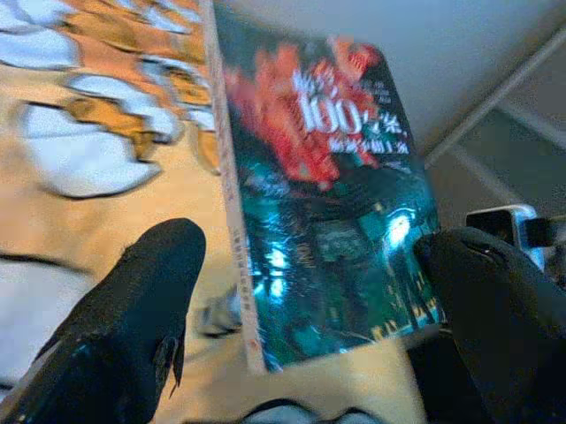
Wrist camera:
**Question:** depth from camera for the spot at pixel (416, 159)
A rough figure will do.
**Answer:** 8 inches

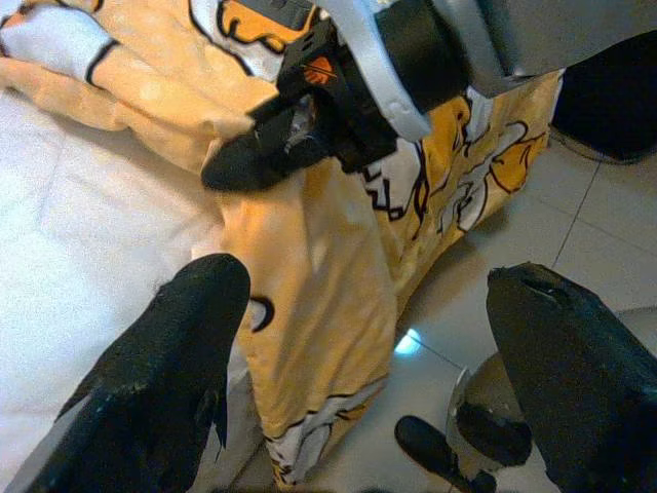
**Question:** depth from camera for the spot at pixel (177, 58)
A rough figure will do.
**Answer:** 12 inches

